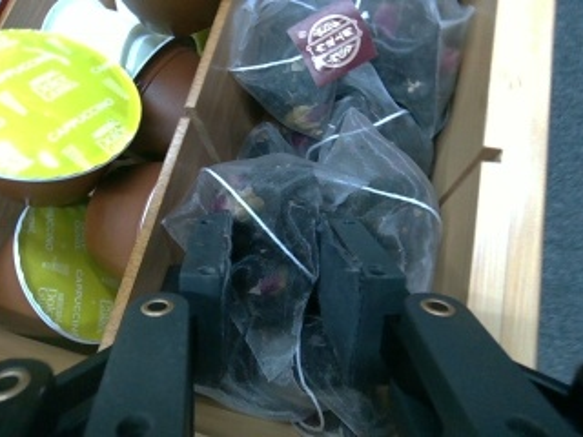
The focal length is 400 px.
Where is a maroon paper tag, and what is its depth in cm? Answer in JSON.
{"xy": [337, 37], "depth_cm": 11.4}
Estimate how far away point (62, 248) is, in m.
0.122
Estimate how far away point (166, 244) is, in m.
0.089
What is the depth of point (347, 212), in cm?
8.4
